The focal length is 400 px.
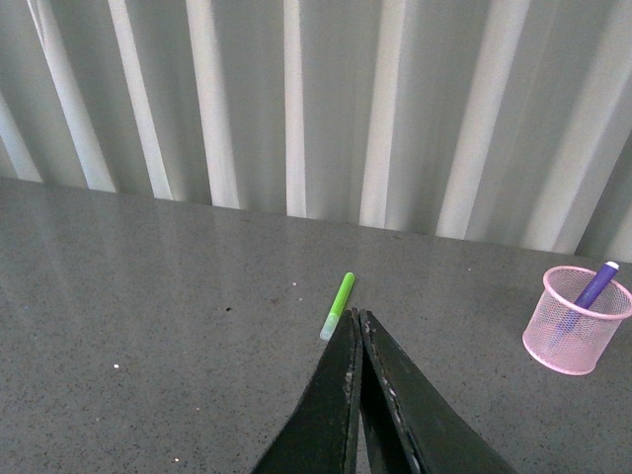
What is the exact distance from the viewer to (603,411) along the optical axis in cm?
41.2

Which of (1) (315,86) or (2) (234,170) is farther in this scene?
(2) (234,170)

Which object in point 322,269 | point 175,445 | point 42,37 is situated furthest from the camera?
point 42,37

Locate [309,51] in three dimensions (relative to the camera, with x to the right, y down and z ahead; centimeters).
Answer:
(-0.9, -28.7, 58.9)

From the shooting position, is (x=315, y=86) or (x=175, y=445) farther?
(x=315, y=86)

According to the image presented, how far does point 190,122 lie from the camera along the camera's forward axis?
739 mm

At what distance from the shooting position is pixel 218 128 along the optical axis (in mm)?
690

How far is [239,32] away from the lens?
62.2 centimetres

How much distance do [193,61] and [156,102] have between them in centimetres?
10.2

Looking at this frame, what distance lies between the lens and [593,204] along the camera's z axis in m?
0.64

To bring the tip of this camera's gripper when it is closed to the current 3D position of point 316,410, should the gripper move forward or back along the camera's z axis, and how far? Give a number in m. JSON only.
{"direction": "back", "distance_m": 0.036}

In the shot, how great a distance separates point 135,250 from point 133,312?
0.16m

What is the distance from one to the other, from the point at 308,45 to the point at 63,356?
0.53 meters

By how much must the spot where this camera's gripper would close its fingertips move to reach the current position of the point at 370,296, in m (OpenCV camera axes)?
(0.069, 0.055, 0.456)

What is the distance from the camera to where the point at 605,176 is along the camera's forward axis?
60.8cm

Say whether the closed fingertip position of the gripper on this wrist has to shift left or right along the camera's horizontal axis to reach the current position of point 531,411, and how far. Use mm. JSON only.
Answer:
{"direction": "right", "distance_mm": 217}

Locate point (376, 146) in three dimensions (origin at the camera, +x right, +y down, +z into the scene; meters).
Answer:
(0.101, -0.159, 0.652)

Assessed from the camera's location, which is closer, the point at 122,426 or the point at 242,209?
the point at 122,426

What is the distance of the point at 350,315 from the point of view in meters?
0.10

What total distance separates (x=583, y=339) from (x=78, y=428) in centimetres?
52.5

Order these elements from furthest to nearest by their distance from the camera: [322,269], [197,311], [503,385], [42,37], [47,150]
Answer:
[47,150] → [42,37] → [322,269] → [197,311] → [503,385]

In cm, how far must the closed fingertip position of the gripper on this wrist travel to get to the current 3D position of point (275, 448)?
4.7

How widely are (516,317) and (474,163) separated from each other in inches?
9.73

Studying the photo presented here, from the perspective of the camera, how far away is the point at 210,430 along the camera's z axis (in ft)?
1.24

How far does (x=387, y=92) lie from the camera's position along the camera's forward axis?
593 mm

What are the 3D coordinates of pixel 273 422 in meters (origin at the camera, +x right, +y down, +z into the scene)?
(-0.042, 0.177, 0.386)

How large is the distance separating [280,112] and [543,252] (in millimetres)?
515
